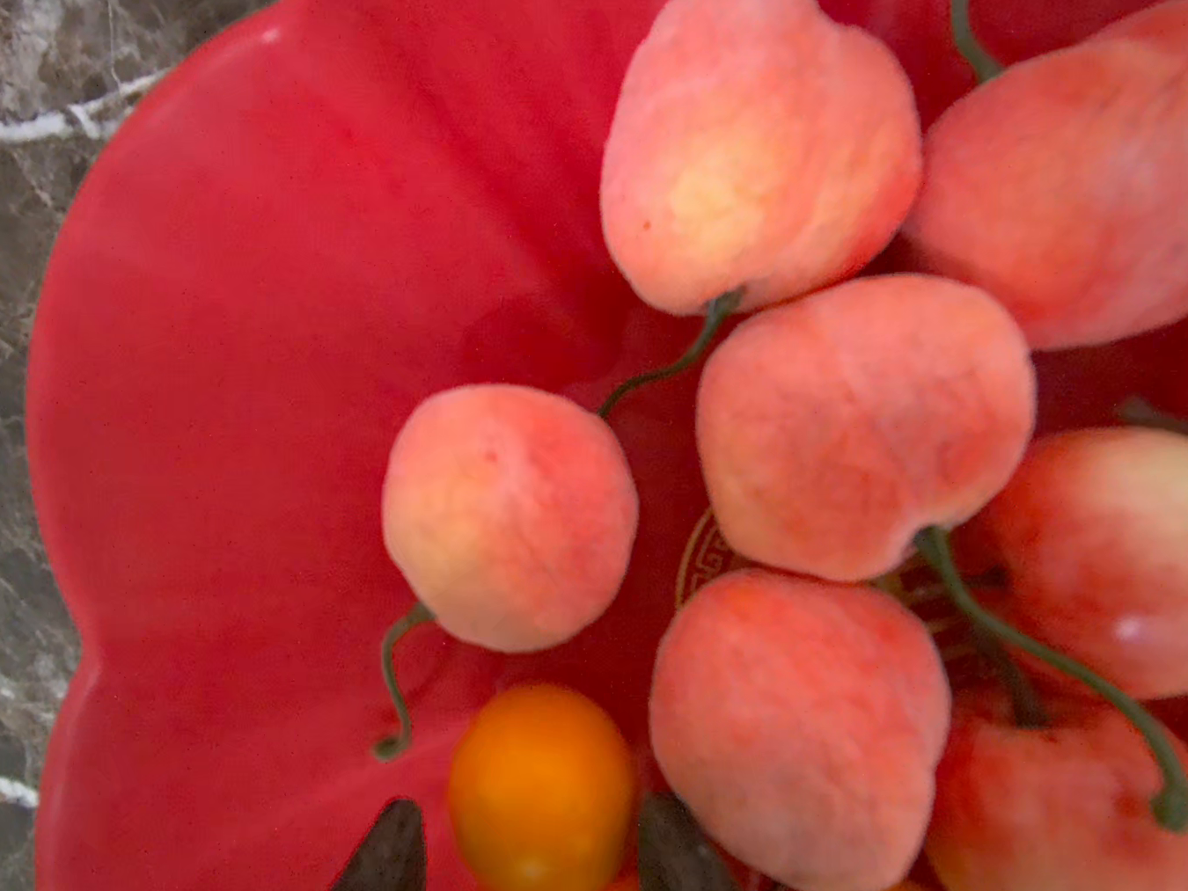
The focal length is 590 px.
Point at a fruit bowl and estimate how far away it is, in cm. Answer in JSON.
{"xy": [331, 241], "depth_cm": 9.5}
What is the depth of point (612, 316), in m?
0.114
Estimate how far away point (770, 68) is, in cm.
7.0
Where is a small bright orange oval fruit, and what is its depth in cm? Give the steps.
Pixel: (542, 762)
Edges: (448, 799), (634, 799)
Size in pixels = 634 - 448 = 186 px
Actual size ≈ 3.0 cm
Distance from the camera = focal length * actual size / size in pixels = 590 * 3.0 / 186 = 9.5 cm
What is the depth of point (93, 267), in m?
0.085
